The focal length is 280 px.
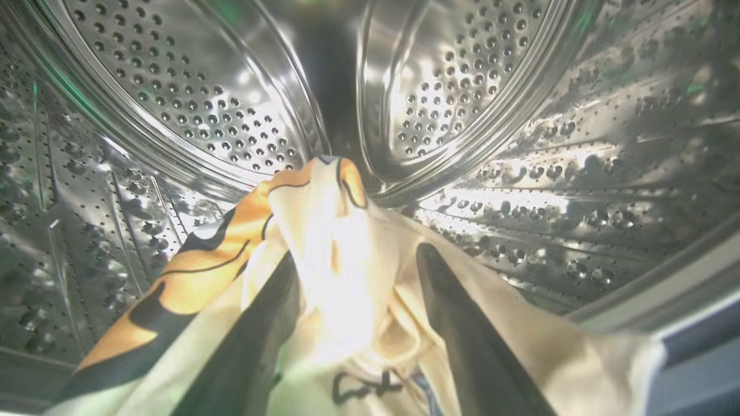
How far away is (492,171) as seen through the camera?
30.7 centimetres

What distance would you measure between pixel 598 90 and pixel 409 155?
0.620ft

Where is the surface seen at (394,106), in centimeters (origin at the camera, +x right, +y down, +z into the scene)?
(2.7, -13.1, 31.4)

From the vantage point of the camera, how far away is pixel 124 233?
24.1cm

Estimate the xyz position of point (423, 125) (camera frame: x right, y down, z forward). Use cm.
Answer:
(6.2, -11.4, 32.8)

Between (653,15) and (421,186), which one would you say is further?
(421,186)

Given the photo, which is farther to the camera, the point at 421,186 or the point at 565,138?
the point at 421,186

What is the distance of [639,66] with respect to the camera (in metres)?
0.21

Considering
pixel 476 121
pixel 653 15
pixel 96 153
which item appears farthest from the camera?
pixel 476 121

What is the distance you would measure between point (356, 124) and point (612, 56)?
0.24m

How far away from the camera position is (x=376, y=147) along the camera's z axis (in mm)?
339

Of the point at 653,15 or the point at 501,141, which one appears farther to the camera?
the point at 501,141

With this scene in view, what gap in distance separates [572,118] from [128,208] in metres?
0.42

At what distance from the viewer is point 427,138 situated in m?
0.34

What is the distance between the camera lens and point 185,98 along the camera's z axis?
28.9 cm

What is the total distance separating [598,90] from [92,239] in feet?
1.45

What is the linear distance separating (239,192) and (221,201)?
24mm

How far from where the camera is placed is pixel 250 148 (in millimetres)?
329

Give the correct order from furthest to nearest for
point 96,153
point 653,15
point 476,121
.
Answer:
point 476,121 > point 96,153 > point 653,15

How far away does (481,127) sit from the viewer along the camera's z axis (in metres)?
0.33

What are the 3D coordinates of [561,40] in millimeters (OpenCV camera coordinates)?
(189, -182, 270)

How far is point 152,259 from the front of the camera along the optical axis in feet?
0.80

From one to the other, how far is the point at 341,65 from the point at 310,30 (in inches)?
1.58
